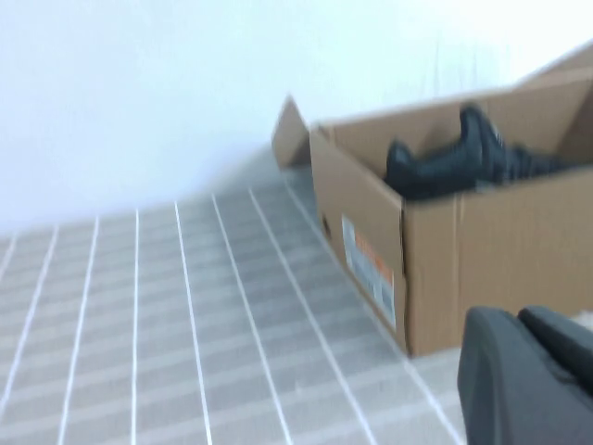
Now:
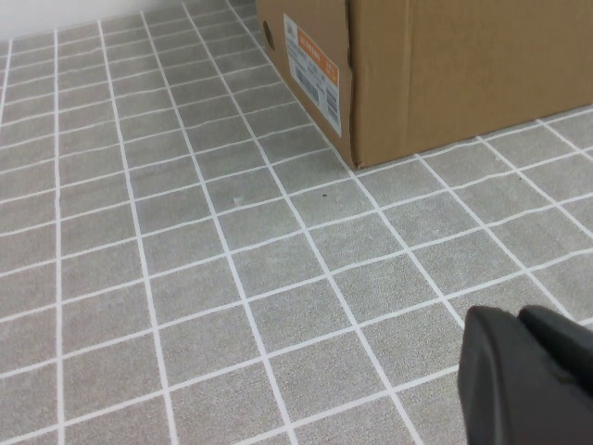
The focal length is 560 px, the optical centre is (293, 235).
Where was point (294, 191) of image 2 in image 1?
[351, 376]
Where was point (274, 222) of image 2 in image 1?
[334, 412]
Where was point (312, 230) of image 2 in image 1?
[371, 423]
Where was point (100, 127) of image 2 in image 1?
[175, 308]
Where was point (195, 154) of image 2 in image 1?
[261, 340]
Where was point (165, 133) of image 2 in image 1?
[232, 315]
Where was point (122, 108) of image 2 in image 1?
[195, 288]
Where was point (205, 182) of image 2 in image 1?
[268, 366]
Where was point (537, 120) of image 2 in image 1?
[582, 316]
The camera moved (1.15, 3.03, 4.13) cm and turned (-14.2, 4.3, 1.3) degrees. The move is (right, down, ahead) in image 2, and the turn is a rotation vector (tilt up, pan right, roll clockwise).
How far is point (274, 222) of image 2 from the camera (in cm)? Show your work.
In image 1: (334, 412)
Lens distortion: small
Without the rotation = (334, 412) rotated by (14.2, -4.3, -1.3) degrees = (293, 267)
Disparity in y = 267 − 222 = 45 px
Pixels from centre = 267 − 235 = 32 px
Depth = (focal length × move down − pixels from centre × move ahead) / disparity = (560 × 3.03 − 32 × 4.13) / 45 = (1696.8 − 132.16) / 45 = 1564.64 / 45 = 34.8 cm
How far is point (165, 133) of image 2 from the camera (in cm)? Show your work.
In image 1: (232, 315)
Lens distortion: small
Without the rotation = (232, 315) rotated by (14.2, -4.3, -1.3) degrees = (190, 177)
Disparity in y = 177 − 133 = 44 px
Pixels from centre = 177 − 235 = -58 px
Depth = (focal length × move down − pixels from centre × move ahead) / disparity = (560 × 3.03 − (-58) × 4.13) / 44 = (1696.8 − (-239.54)) / 44 = 1936.34 / 44 = 44.0 cm
